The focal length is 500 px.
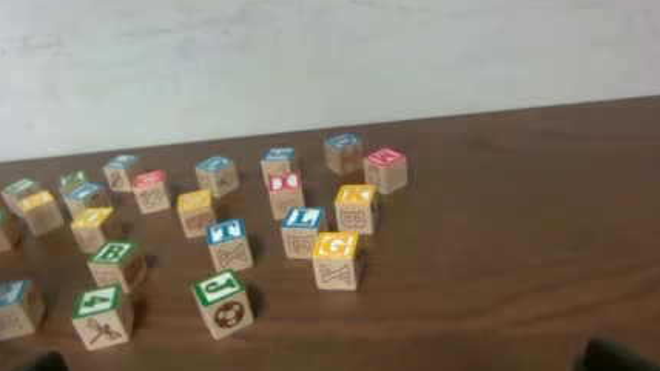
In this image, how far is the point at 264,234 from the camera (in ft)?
1.415

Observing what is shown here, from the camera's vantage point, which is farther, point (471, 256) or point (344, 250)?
point (471, 256)

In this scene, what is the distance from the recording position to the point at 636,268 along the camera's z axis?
0.340 m

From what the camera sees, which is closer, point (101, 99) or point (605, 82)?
point (605, 82)

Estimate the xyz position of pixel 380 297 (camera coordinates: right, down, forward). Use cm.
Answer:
(3.5, 7.8, 34.6)

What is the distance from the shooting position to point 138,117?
0.631m

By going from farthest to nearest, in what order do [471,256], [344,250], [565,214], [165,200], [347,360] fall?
1. [165,200]
2. [565,214]
3. [471,256]
4. [344,250]
5. [347,360]

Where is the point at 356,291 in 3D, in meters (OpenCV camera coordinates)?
(0.019, 0.076, 0.354)

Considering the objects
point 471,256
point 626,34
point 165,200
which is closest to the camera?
point 471,256

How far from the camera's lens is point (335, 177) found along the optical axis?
50.6 cm

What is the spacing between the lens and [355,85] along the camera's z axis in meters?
0.598

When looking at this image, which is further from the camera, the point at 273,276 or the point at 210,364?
the point at 273,276

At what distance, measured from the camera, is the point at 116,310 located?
32.7 centimetres

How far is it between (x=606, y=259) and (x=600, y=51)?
0.312 meters

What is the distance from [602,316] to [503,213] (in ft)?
0.412

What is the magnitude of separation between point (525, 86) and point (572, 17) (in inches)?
3.32

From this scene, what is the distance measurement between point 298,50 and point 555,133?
0.964 ft

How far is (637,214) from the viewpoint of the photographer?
1.284 ft

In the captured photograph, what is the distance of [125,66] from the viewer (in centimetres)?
59.8

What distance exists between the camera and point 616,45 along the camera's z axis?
22.13 inches

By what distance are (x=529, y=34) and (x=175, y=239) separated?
1.420 ft

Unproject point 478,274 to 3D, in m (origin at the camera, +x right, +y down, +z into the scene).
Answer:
(0.105, 0.063, 0.353)

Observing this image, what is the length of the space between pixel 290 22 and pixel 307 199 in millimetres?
216
